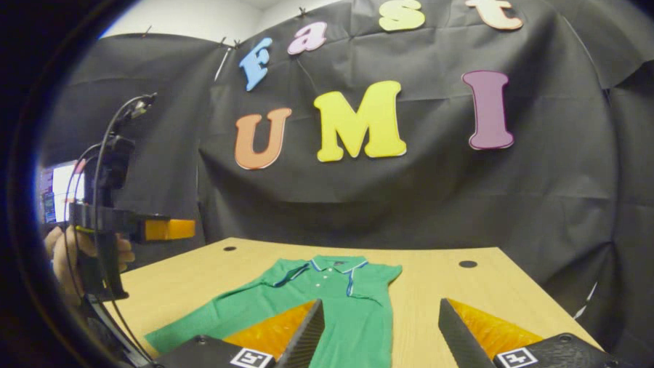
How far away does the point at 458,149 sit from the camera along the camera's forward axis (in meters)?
0.632

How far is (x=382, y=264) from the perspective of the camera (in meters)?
0.611

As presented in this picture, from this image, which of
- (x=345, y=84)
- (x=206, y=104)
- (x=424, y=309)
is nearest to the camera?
(x=424, y=309)

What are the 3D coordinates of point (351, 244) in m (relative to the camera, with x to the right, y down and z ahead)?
(0.087, 0.260, 0.848)

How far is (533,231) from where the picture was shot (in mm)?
486

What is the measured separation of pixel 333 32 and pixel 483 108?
76.1cm

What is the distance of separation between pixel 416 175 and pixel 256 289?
0.607m

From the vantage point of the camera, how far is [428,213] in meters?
0.711

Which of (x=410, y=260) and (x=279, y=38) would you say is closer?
(x=410, y=260)

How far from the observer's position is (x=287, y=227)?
95.2cm

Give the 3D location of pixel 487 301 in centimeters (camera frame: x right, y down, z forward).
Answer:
(30.2, 26.3, 31.5)

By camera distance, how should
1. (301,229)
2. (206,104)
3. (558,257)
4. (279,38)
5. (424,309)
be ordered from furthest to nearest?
1. (206,104)
2. (279,38)
3. (301,229)
4. (558,257)
5. (424,309)

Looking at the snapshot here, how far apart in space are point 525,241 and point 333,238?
0.698m

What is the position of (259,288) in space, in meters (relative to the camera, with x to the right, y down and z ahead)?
(-0.182, 0.279, 0.500)

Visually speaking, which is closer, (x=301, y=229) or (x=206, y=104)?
(x=301, y=229)

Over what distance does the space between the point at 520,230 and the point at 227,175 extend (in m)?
1.226

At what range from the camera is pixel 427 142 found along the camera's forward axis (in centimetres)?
67.4

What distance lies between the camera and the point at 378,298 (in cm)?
41.4

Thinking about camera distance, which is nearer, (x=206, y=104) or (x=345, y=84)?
(x=345, y=84)

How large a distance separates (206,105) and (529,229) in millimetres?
1644

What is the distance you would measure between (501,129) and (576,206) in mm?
374

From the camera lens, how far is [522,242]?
514 millimetres

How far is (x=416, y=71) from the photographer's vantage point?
0.681 metres
